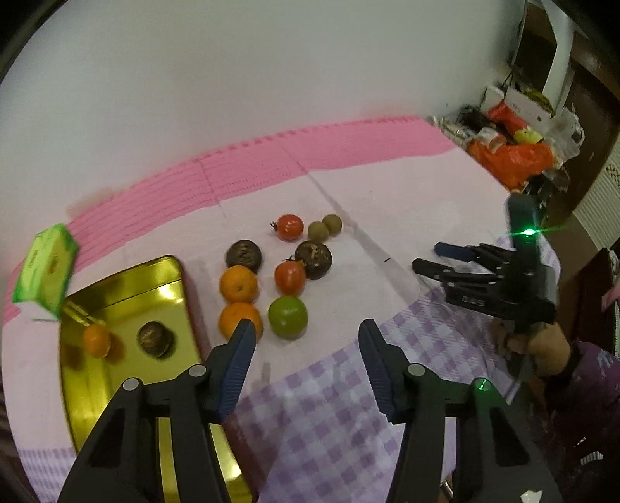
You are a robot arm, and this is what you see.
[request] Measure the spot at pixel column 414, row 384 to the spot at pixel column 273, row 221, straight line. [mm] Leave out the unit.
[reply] 247
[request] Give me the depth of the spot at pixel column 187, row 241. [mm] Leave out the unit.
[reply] 273
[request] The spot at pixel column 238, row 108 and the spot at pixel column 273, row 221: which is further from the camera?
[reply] spot at pixel column 238, row 108
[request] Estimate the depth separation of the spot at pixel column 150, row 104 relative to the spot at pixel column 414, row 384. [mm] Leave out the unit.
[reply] 191
